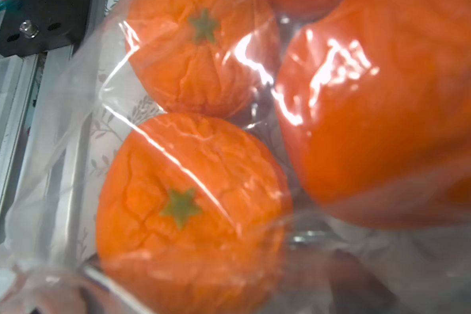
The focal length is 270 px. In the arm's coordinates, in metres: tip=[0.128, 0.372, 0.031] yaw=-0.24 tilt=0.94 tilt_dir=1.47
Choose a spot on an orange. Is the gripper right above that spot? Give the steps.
Orange: pixel (194, 204)
Going straight down, the gripper lands at: (235, 268)
Error right in the picture ≈ -0.008 m
Error up in the picture ≈ 0.019 m
Picture right, in the arm's axes = (cos(yaw), sin(yaw)) = (cos(-0.24), sin(-0.24)) = (0.971, -0.238)
Picture up, in the arm's axes = (-sin(yaw), cos(yaw)) = (0.238, 0.971)
Move = error right * picture right + error up * picture up = -0.008 * (0.971, -0.238) + 0.019 * (0.238, 0.971) = (-0.003, 0.020) m
Goal = tip + move = (0.128, 0.372) + (-0.003, 0.020) = (0.125, 0.392) m
Length of the move = sqrt((-0.003)^2 + 0.020^2) = 0.02022 m
Lined up (within 0.02 m)? 0.02022 >= 0.02, so no
